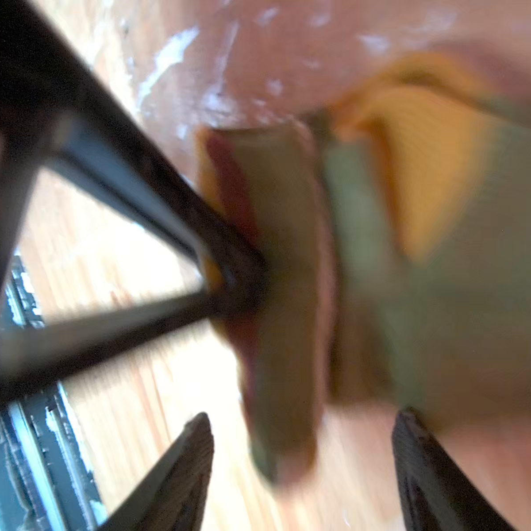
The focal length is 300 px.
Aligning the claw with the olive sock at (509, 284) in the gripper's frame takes 6.7 centimeters to the right and 3.7 centimeters up.
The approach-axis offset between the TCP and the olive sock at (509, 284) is 1.9 centimeters.
